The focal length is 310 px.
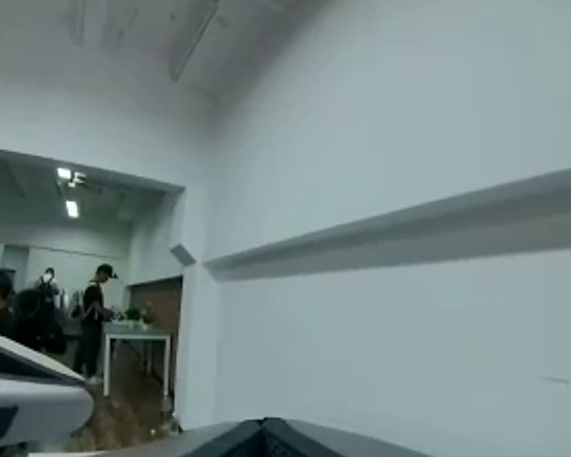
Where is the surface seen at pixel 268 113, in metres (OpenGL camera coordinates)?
(-0.105, 0.757, -2.006)

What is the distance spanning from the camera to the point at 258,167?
198.3 cm

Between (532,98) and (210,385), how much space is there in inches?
106.73

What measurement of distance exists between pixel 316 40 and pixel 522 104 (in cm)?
128.8

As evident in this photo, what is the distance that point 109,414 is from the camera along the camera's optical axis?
7.841 ft

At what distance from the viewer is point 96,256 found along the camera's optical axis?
483.2 centimetres

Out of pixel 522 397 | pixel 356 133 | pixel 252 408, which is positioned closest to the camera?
pixel 522 397

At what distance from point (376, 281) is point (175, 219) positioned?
7.000ft

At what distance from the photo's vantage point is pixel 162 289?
13.429ft

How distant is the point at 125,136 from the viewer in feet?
8.180

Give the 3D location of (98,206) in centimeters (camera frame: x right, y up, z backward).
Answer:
(-331.1, 45.1, -504.9)

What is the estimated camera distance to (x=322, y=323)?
1.449m

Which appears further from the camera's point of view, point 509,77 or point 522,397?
point 509,77

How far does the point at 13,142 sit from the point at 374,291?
274.6 cm

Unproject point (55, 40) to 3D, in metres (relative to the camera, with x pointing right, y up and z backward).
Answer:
(-2.017, 1.747, -2.216)

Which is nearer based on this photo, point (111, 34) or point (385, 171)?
point (385, 171)

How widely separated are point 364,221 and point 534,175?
23.94 inches

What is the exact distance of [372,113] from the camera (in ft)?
3.996

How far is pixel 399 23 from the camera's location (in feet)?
3.810

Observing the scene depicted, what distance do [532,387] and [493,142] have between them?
0.688 meters

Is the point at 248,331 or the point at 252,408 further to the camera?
the point at 248,331

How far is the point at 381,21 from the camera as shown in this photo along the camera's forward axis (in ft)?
4.115

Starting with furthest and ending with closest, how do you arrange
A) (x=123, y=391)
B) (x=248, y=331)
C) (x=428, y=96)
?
(x=123, y=391) → (x=248, y=331) → (x=428, y=96)
